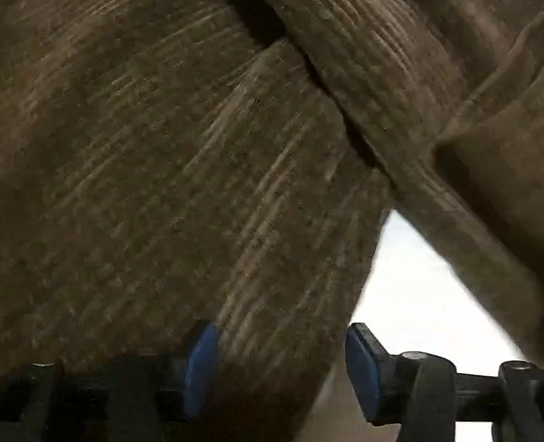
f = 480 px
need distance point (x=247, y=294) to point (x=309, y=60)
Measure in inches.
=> 4.0 inches
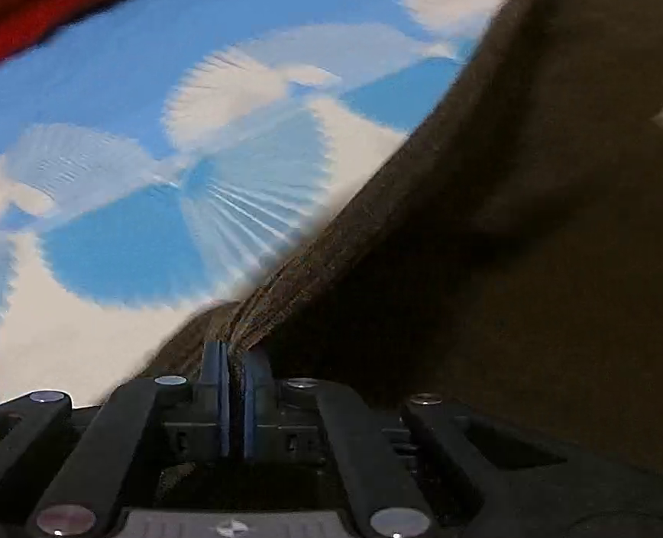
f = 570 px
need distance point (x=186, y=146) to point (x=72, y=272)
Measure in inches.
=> 6.2 inches
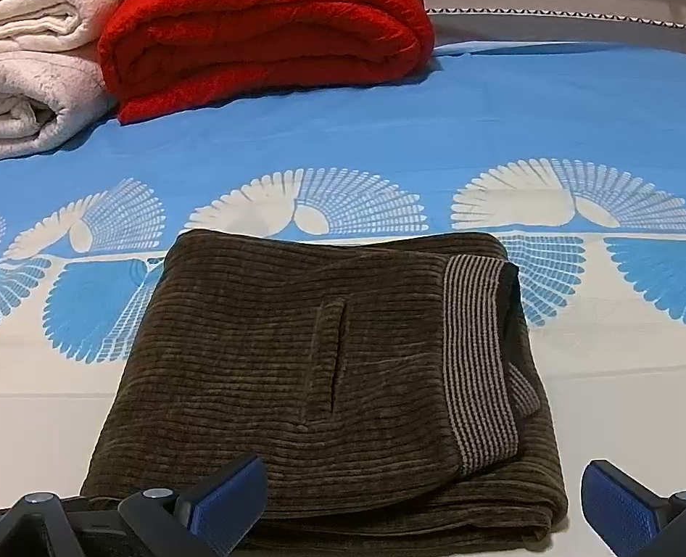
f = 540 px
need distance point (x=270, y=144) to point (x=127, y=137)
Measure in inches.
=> 12.2 inches
